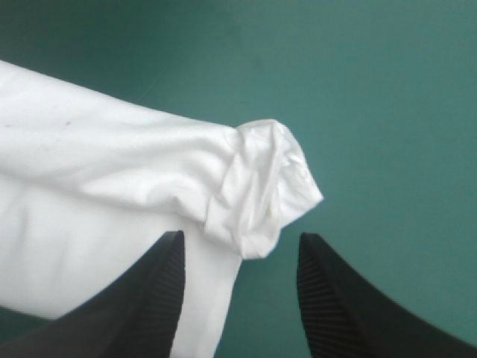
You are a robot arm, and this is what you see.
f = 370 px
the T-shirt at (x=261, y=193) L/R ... Right.
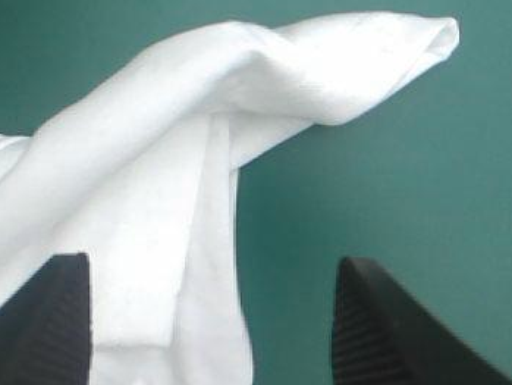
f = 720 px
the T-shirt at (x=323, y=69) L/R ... Right.
